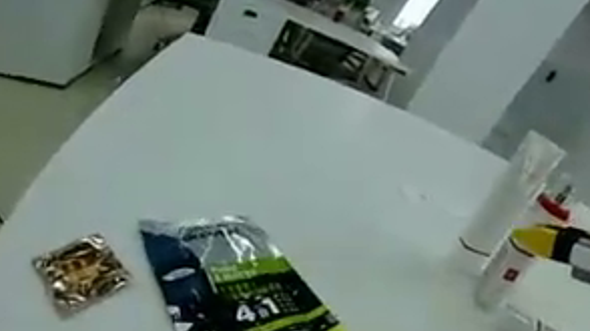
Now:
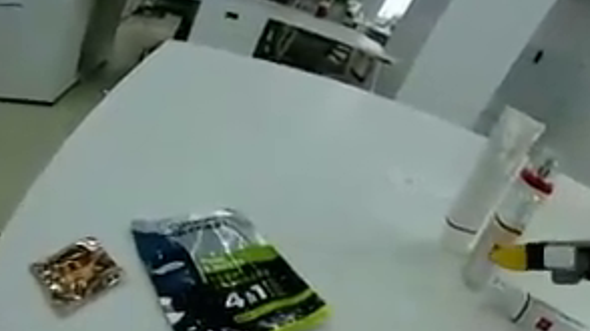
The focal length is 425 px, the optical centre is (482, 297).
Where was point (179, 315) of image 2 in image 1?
[187, 326]
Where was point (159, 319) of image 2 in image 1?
[166, 329]
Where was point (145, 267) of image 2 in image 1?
[153, 272]
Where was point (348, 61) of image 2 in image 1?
[362, 68]
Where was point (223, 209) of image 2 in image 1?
[235, 216]
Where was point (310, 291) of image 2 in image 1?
[322, 309]
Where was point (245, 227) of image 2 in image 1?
[258, 236]
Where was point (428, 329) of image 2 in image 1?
out of view
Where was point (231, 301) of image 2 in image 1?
[242, 314]
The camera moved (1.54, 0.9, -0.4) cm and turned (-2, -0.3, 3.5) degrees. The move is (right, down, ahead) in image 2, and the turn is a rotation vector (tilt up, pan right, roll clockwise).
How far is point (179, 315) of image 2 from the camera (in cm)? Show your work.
Match in image 1: (187, 326)
Lens distortion: too large to triangulate
Depth by eye ≈ 22.7 cm
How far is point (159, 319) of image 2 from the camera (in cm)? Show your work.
Match in image 1: (166, 329)
Lens distortion: too large to triangulate
Depth by eye ≈ 21.6 cm
